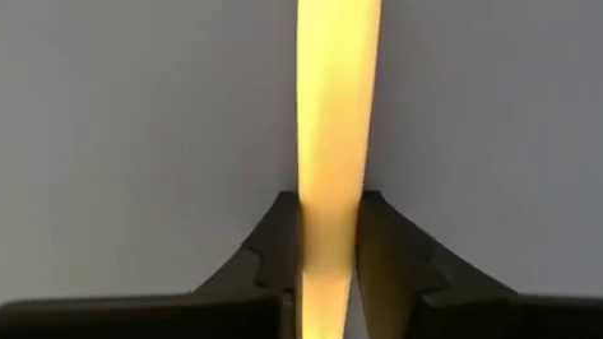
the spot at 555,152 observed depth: 10 cm.
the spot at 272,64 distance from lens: 10 cm.
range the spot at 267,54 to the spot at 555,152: 7 cm.
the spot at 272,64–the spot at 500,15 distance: 6 cm.
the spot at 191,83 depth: 10 cm.
